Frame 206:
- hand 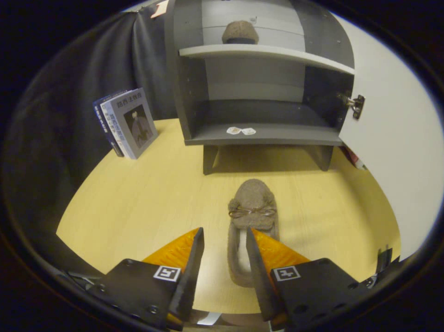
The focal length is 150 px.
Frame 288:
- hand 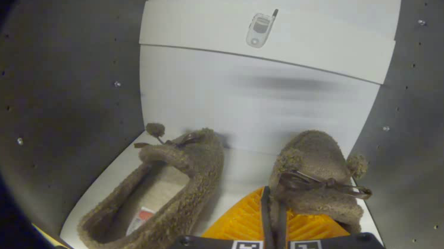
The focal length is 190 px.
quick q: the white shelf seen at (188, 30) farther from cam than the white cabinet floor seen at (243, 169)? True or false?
False
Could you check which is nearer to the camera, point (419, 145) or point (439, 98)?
Point (439, 98)
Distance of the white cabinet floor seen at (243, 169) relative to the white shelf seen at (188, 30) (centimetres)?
22.0cm
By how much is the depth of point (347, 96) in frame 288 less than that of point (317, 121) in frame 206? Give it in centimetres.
13.5cm
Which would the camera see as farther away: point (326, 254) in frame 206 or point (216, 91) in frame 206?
Point (216, 91) in frame 206
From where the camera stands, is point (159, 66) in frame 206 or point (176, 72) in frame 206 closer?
Point (176, 72) in frame 206
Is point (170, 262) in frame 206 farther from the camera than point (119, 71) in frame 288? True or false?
False
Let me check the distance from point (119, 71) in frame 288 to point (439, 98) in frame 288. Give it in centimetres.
35.6cm
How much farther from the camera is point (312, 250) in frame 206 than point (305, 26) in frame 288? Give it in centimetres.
3.3cm
